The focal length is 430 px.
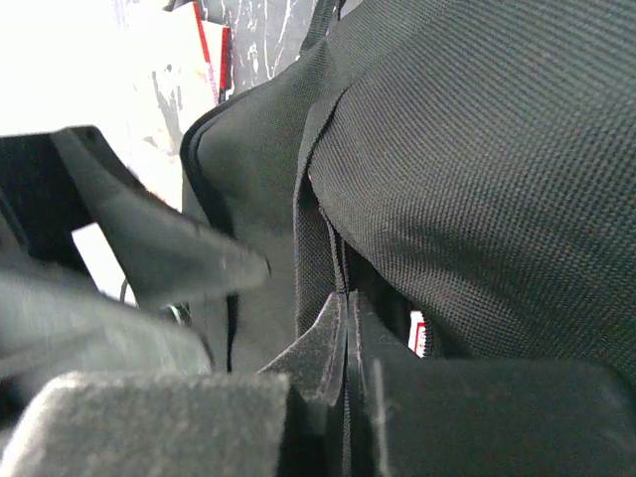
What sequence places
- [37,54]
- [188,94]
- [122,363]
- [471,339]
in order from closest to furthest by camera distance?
1. [471,339]
2. [122,363]
3. [188,94]
4. [37,54]

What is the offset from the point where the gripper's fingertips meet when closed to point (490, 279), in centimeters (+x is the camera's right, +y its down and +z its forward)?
(3.4, -1.0, -4.0)

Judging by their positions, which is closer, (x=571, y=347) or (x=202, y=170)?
(x=571, y=347)

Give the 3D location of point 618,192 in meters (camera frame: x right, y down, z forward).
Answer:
(0.060, -0.009, 0.080)

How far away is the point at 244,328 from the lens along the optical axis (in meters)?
0.308

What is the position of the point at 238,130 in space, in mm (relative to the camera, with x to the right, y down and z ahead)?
(-45, -63, 255)

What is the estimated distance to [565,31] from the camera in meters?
0.091

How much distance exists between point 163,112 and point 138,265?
248 millimetres

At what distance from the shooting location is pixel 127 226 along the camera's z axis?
0.218 m

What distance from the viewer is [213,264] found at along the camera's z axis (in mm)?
215

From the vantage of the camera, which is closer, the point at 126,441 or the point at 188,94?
the point at 126,441

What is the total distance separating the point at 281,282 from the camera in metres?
0.277

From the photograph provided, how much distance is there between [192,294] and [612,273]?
0.187 m

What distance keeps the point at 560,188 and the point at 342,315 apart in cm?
6.2

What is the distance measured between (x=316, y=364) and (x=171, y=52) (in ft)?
1.295

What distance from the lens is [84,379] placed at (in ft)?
0.116

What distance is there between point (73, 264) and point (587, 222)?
0.214 m

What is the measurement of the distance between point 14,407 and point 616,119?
197 mm

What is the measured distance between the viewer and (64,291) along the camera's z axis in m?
0.139

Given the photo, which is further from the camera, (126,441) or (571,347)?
(571,347)

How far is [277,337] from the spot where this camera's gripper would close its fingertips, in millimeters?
149

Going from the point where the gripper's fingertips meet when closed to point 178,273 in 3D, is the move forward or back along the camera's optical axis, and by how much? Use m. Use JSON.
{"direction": "forward", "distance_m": 0.072}

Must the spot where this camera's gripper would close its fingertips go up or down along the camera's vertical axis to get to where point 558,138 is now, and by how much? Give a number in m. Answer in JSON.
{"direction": "up", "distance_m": 0.043}

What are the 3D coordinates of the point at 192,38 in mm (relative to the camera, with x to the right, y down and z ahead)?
(-104, -167, 369)

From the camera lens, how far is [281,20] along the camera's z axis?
281 mm

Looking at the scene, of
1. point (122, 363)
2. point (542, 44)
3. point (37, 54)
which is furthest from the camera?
point (37, 54)

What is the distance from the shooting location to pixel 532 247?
96 millimetres
